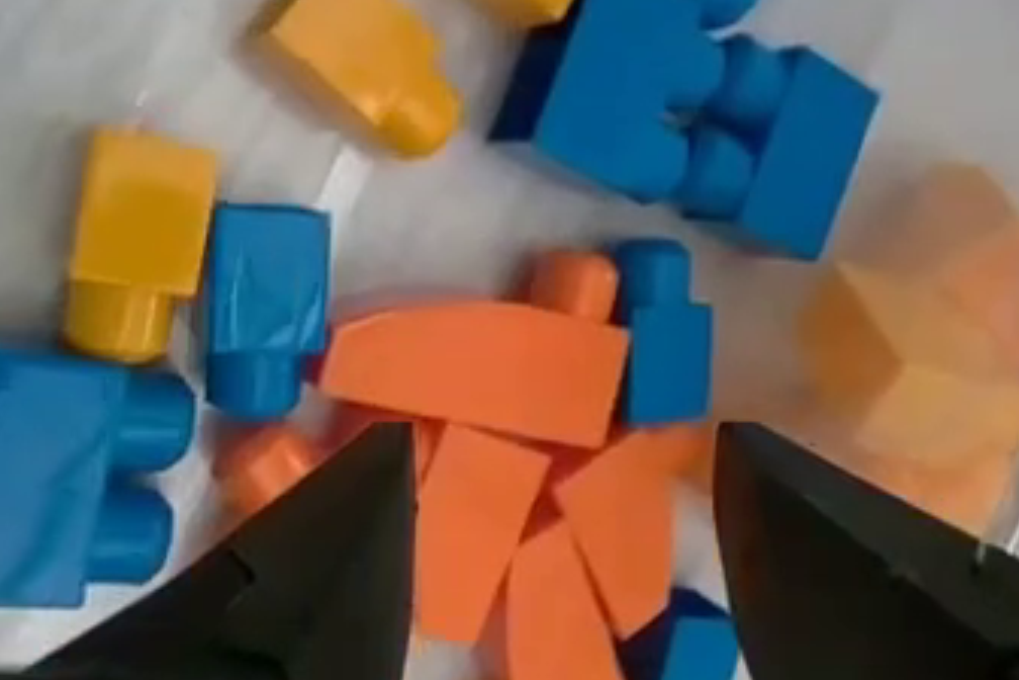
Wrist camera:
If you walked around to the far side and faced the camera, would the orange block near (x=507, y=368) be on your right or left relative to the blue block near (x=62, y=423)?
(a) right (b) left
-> (b) left
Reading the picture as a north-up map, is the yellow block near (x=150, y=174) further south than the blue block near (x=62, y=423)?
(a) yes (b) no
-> (b) no
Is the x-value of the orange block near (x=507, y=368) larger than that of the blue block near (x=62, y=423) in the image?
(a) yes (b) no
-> (a) yes
